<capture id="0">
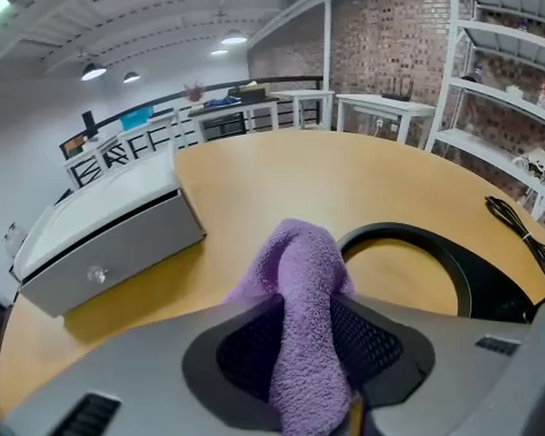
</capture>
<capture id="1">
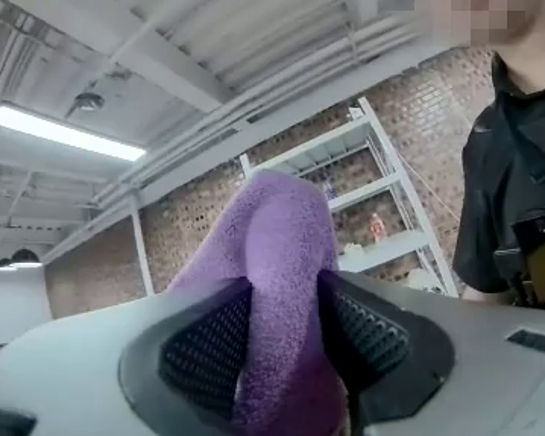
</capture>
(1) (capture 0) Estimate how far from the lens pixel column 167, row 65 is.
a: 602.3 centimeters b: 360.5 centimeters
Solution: b
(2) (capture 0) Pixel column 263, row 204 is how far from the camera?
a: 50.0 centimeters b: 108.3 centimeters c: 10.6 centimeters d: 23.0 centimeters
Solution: d
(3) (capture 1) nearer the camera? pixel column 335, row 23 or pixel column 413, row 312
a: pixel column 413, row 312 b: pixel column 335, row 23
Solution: a
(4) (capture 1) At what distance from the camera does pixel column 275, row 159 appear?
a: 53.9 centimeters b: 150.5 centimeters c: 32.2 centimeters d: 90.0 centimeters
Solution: b
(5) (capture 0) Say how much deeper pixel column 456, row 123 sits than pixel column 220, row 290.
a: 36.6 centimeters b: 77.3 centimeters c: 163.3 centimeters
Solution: b
